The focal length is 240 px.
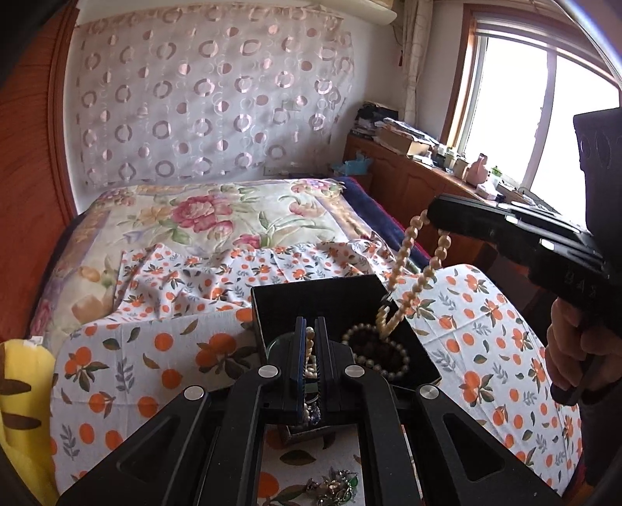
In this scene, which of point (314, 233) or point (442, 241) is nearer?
point (442, 241)

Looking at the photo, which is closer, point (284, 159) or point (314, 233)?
point (314, 233)

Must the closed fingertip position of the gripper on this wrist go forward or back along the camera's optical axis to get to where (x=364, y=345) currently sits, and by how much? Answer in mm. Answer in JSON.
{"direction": "forward", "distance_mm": 79}

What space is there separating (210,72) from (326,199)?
4.329 ft

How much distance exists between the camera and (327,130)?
6.046 ft

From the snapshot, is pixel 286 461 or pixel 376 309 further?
pixel 376 309

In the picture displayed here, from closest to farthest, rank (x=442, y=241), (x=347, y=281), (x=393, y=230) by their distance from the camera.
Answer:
1. (x=442, y=241)
2. (x=347, y=281)
3. (x=393, y=230)

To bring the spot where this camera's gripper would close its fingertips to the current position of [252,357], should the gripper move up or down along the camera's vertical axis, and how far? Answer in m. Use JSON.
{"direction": "down", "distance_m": 0.052}

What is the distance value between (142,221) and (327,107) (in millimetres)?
1690

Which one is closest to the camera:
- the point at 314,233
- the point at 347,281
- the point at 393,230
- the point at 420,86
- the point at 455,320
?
the point at 347,281

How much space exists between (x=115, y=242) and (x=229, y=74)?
57.07 inches

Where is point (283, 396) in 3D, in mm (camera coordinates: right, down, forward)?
(-9, 44, 72)

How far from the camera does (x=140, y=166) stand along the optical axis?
54.68 inches

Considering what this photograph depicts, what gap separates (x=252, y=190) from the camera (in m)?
1.11

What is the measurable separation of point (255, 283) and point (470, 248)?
3.941 ft

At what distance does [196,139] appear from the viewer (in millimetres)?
1490

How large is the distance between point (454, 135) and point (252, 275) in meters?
1.90

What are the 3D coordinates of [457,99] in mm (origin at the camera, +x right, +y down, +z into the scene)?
(1147, -1289, 1262)

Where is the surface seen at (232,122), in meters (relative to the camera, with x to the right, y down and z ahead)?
(-0.600, -1.090, 1.528)

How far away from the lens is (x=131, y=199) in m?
0.86

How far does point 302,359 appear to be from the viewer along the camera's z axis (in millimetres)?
89

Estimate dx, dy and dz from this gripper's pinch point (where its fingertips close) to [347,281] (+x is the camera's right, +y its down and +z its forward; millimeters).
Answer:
(36, -19, 100)

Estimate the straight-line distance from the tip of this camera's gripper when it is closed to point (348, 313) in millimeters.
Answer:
124

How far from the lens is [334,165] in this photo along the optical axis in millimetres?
1871

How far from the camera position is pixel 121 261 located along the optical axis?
1.940 ft

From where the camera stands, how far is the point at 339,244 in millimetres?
807

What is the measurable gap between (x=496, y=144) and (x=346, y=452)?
6.661 ft
